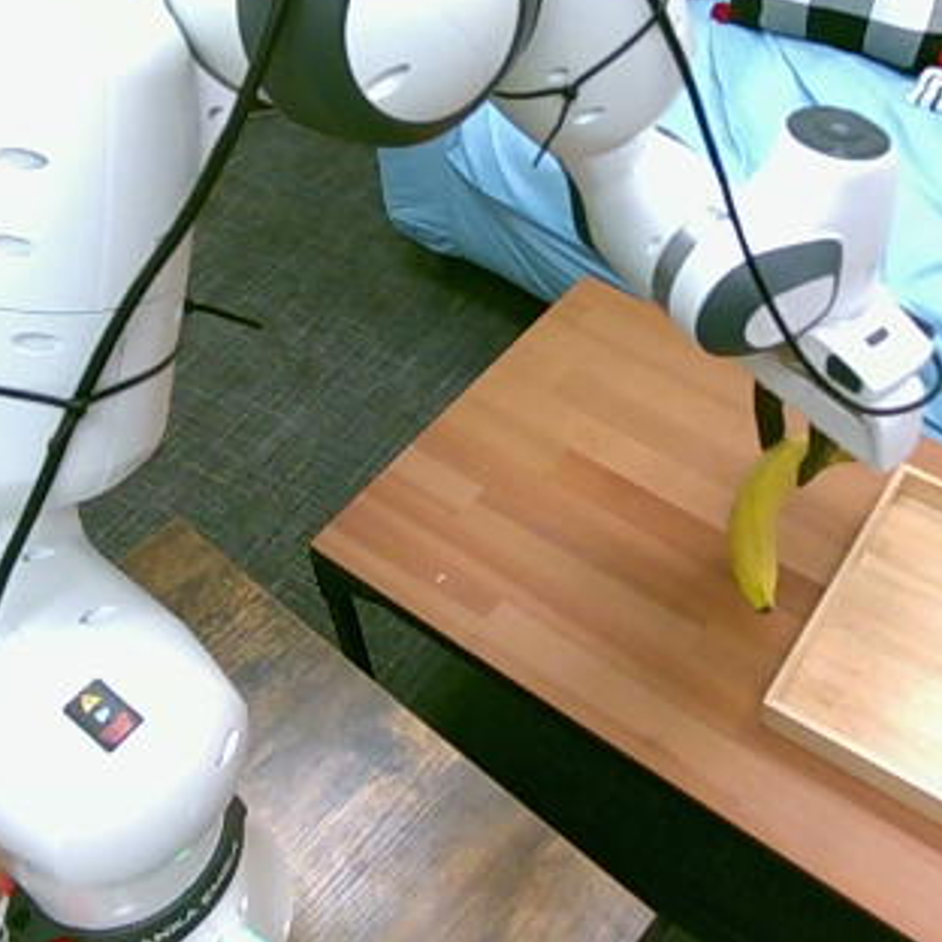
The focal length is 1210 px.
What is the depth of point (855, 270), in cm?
81.5
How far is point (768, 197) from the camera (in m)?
0.763
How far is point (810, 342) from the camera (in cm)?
85.5
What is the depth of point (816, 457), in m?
0.976
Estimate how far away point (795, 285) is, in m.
0.751
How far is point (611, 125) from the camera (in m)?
0.568
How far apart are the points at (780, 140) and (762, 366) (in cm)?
23.6
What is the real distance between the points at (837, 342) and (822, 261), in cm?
10.3
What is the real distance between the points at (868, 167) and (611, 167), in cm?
23.4
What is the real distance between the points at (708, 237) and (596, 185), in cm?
7.9
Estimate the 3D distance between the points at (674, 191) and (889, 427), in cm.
23.4
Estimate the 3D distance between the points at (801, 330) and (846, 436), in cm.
15.7
